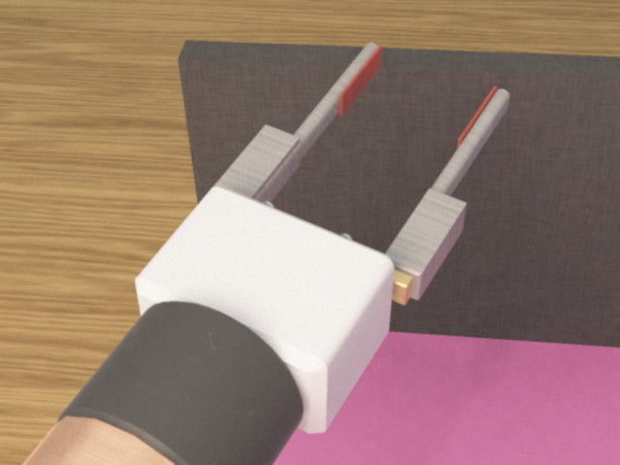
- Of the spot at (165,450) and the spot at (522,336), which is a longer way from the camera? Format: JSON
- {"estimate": "spot at (522,336)"}
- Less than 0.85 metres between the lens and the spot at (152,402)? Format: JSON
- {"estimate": true}
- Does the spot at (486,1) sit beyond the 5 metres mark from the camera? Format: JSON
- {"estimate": false}
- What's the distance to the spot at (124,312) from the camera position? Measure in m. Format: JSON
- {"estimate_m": 1.70}
